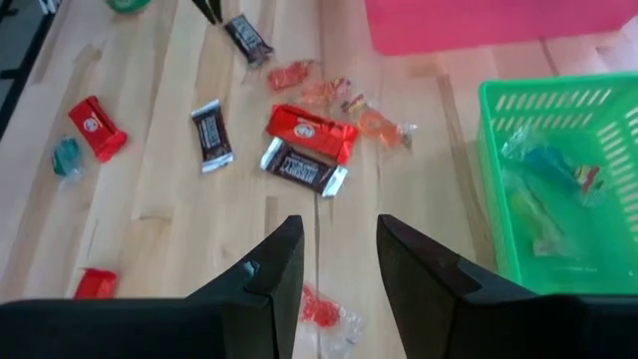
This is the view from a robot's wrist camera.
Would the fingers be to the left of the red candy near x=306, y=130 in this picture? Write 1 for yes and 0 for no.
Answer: 0
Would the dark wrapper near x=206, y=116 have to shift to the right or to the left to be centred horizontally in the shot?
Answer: Right
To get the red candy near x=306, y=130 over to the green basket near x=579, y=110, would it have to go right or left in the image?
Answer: Right
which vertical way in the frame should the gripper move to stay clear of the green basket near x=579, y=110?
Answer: Down
